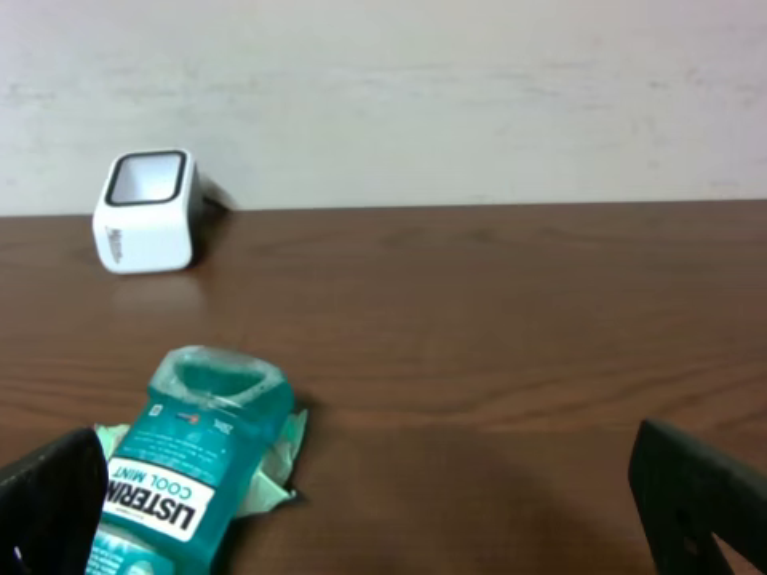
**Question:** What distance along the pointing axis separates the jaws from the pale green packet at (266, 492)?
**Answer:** It's 4.5in.

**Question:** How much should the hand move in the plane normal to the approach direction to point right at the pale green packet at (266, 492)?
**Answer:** The gripper should go 1.8in left and 4.9in down.

